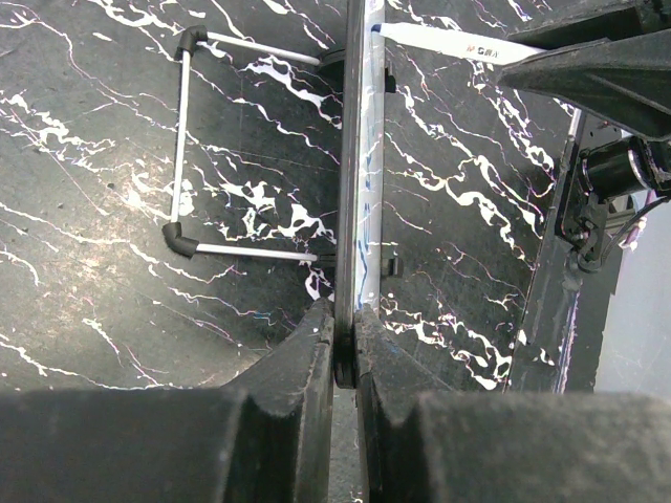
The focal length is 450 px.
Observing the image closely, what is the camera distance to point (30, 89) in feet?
0.880

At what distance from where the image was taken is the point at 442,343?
0.379 meters

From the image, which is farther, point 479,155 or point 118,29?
point 479,155

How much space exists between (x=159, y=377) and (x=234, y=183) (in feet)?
0.442

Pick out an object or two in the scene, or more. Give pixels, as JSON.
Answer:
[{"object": "wire stand", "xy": [181, 147]}]

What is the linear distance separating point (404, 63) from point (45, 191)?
0.308 metres

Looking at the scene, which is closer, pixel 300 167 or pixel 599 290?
pixel 300 167

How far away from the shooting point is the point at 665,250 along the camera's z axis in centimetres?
58.1

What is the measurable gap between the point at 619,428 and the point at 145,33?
35.0 cm

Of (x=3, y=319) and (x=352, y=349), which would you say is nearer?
(x=352, y=349)

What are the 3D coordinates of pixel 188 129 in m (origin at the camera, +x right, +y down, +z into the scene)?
(-0.099, -0.082, 0.308)

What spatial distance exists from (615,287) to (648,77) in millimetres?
408

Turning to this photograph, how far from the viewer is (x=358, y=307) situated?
0.132 meters

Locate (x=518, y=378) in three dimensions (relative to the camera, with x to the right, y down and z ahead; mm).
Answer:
(171, 119, 413)

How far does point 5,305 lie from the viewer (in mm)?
245

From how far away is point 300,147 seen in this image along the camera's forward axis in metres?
0.346

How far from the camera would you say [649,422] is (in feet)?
0.102

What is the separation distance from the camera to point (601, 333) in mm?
484
